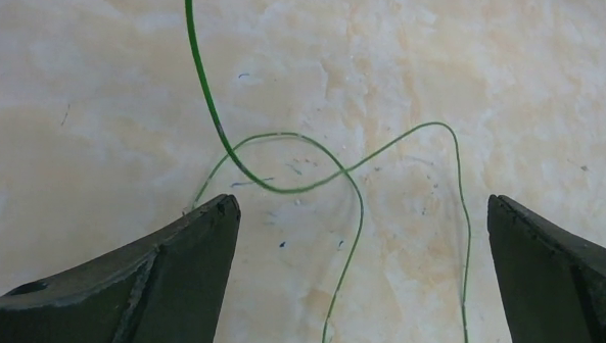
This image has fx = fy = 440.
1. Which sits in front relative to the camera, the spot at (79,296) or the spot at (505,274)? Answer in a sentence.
That's the spot at (79,296).
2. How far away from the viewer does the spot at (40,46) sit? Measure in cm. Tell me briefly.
Looks like 24.8 cm.
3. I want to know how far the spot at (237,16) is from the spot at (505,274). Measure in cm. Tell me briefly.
Around 22.6 cm.
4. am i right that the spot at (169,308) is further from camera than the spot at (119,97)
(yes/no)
no
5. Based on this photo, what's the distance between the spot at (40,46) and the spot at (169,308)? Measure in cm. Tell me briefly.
Somewhere around 20.5 cm.
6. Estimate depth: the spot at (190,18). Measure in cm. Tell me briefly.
Depth: 27.3 cm.
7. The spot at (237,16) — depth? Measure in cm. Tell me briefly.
Roughly 28.1 cm.
